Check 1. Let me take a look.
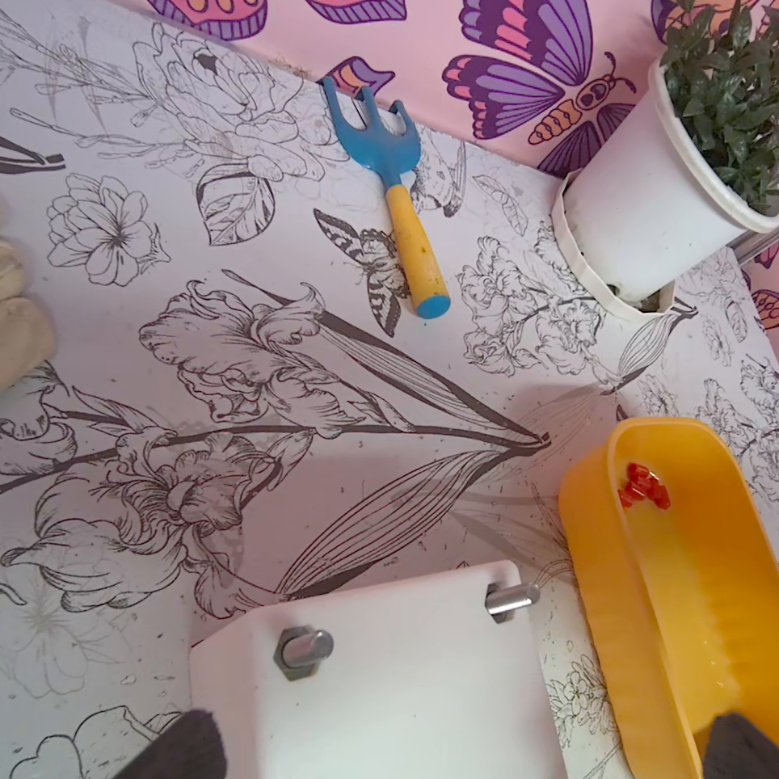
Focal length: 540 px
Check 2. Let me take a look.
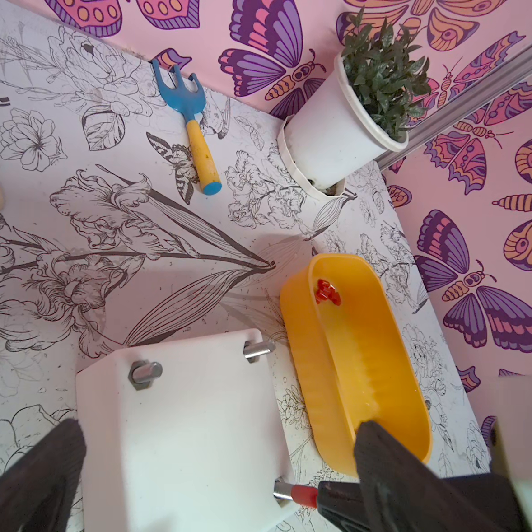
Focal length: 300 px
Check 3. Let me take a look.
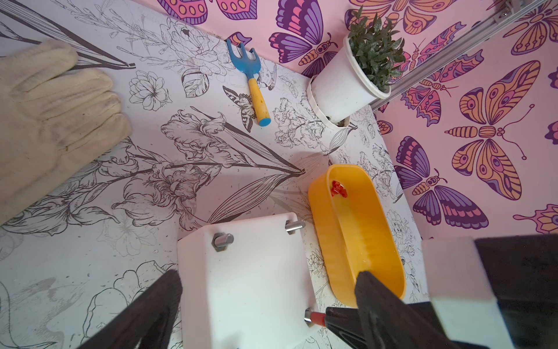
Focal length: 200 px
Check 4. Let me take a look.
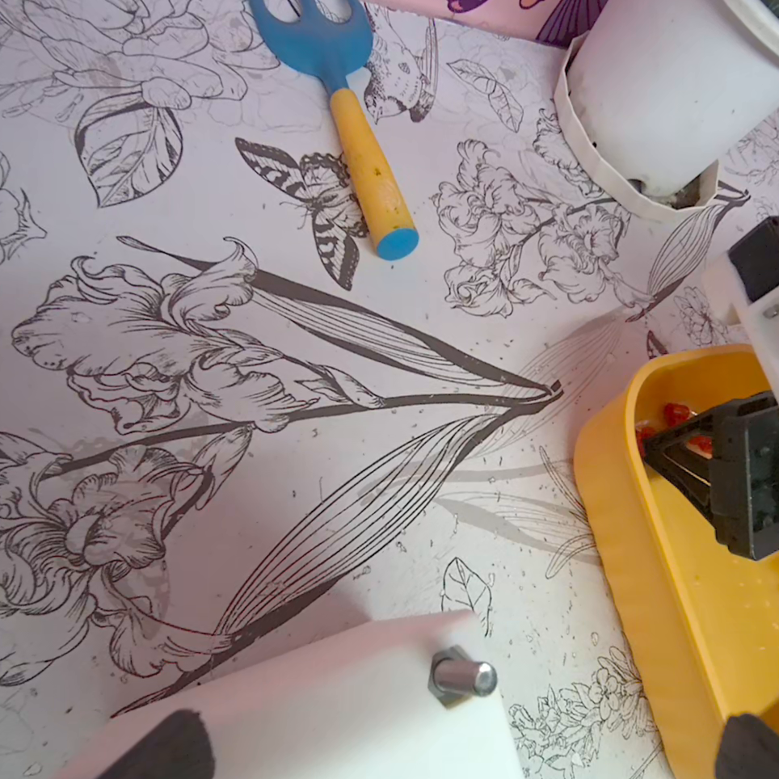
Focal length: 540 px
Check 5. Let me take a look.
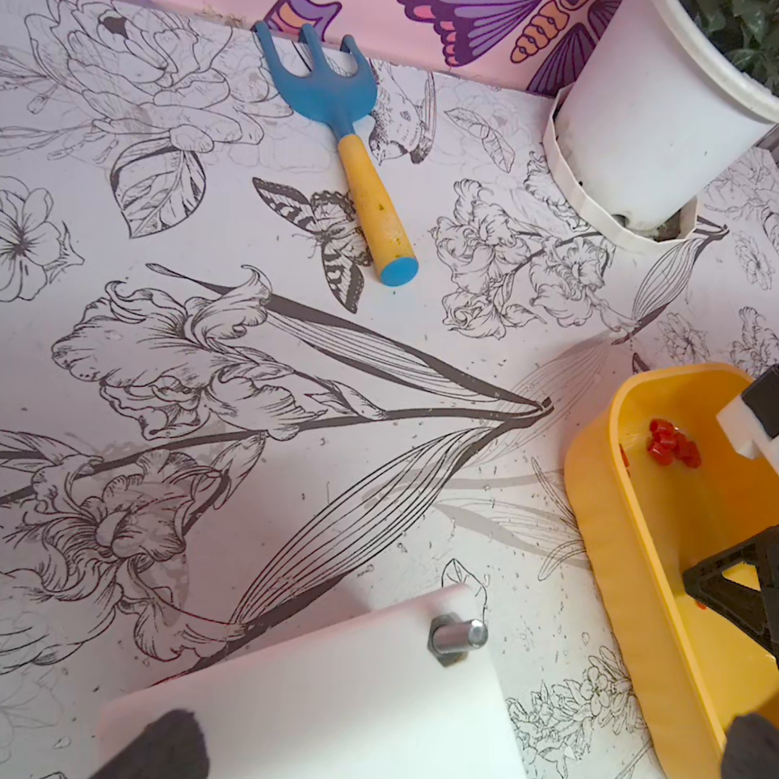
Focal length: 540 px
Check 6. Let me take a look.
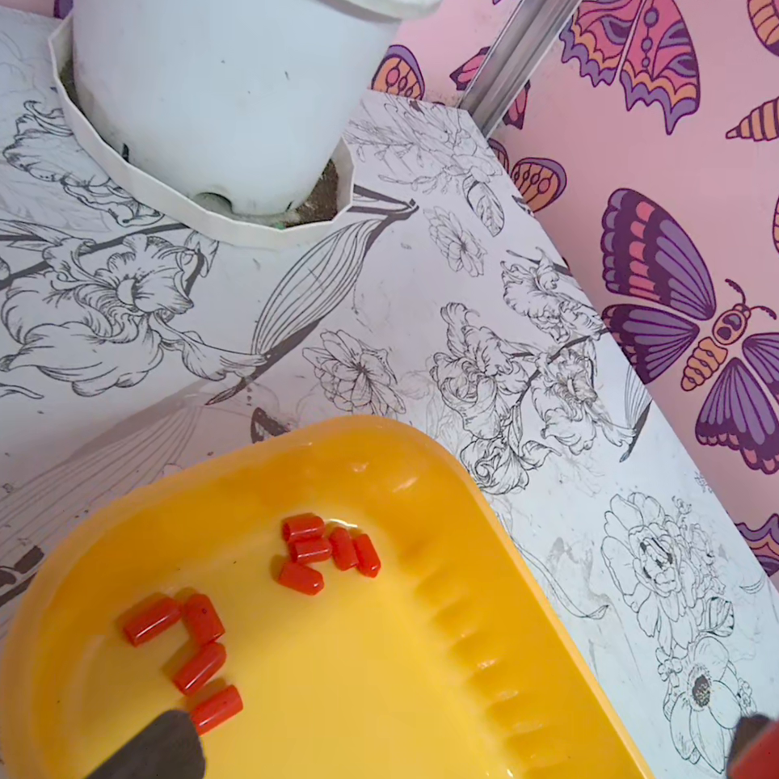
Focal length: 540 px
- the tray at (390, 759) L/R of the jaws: Left
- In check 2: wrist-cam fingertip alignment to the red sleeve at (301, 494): 0.046 m to the right and 0.100 m down
